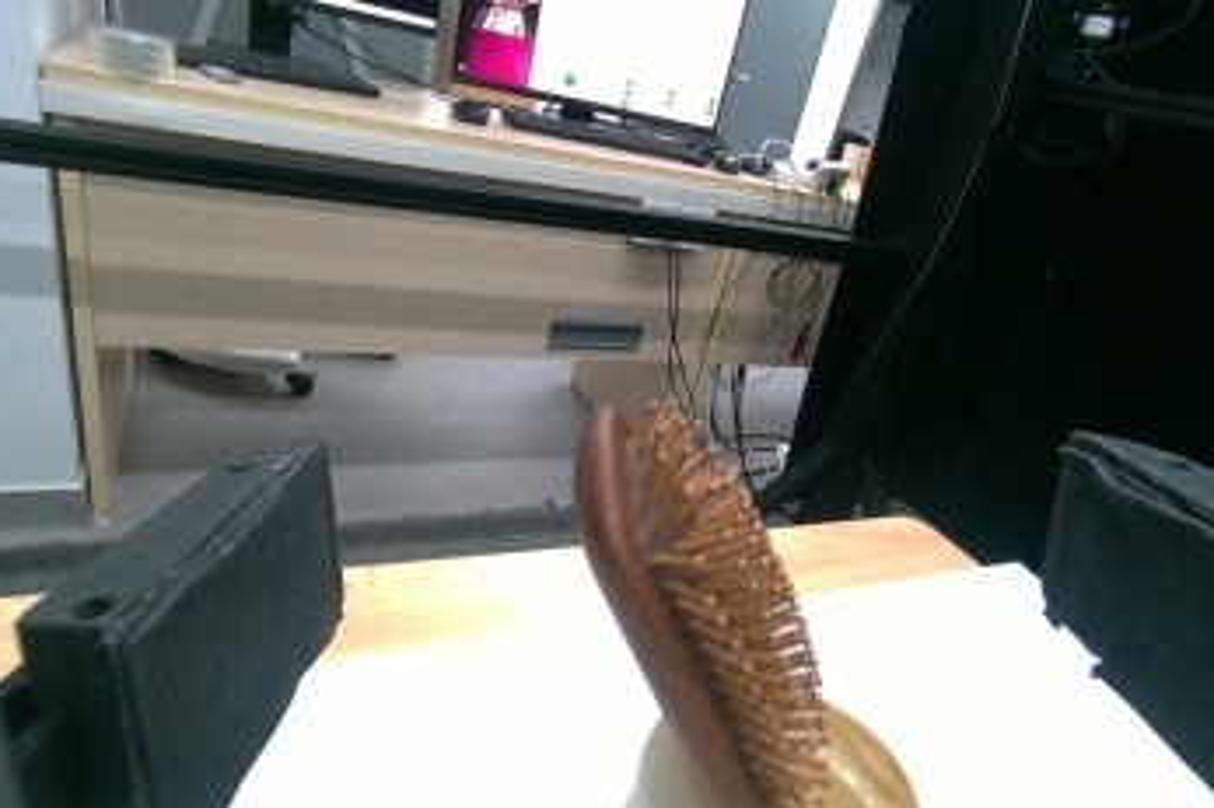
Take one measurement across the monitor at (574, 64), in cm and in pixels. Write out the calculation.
True size ≈ 61.7 cm
Opposite edges: (453, 64), (729, 64)
Apparent size = 729 - 453 = 276 px
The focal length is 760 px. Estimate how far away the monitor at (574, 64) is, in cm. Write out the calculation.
Distance from the camera = focal length * true size / apparent size = 760 * 61.7 / 276 = 169.9 cm
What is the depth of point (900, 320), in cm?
138.4
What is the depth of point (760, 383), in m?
2.08
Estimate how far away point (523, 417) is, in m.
1.99
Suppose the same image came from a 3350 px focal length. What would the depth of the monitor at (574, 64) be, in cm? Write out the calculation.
Distance from the camera = focal length * true size / apparent size = 3350 * 61.7 / 276 = 748.9 cm
